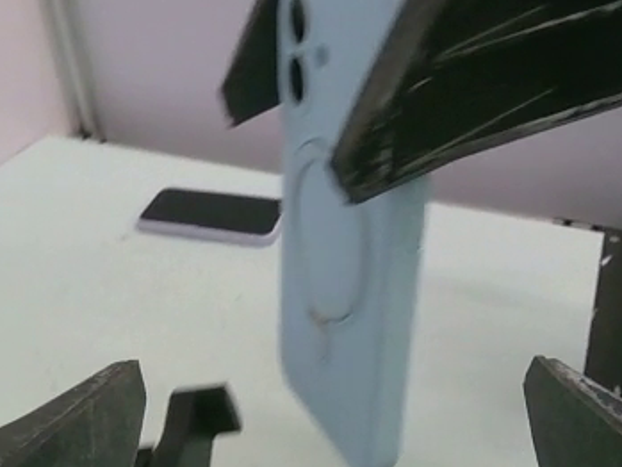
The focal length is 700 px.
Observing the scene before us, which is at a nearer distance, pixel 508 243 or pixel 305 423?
pixel 305 423

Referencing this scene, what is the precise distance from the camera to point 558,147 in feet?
2.505

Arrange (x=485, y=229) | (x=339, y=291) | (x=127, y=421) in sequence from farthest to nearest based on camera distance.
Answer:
(x=485, y=229)
(x=339, y=291)
(x=127, y=421)

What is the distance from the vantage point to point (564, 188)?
78.6 cm

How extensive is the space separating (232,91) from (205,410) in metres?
0.120

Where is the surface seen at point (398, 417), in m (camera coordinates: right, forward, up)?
(0.027, 0.210, -0.057)

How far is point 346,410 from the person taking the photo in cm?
22.2

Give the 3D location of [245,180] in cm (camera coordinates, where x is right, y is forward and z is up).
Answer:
(-7.5, 81.8, 6.0)

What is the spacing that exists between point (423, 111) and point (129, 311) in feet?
1.677

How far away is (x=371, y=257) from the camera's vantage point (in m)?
0.193

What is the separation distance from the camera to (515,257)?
678mm

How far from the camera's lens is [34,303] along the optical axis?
64.7cm

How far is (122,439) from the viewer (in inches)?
5.28

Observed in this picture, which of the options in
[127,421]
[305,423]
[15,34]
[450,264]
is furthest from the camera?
[15,34]

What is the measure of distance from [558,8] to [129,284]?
1.824 ft

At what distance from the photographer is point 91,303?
64.3cm

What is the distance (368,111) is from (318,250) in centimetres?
7.1

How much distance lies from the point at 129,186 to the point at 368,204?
66.8cm

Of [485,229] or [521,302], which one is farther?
[485,229]

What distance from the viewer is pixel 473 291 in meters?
0.637

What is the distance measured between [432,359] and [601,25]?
42.7 centimetres

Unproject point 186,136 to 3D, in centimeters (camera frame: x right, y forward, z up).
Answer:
(-16.5, 94.8, 12.8)

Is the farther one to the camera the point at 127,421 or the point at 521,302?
the point at 521,302
